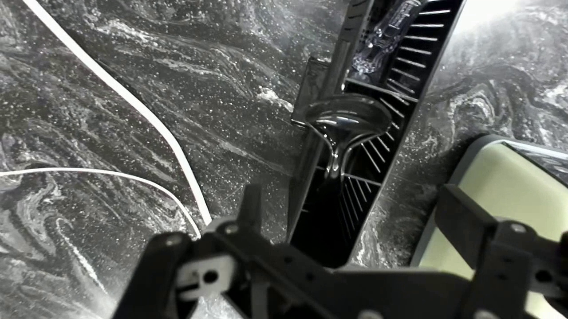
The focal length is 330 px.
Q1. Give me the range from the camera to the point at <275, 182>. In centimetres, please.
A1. 38.9 cm

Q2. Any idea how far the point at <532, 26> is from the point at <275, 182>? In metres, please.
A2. 0.305 m

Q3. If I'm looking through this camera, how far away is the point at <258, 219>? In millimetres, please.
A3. 132 mm

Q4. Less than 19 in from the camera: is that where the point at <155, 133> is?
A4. Yes

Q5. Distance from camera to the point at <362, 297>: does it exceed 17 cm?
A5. No

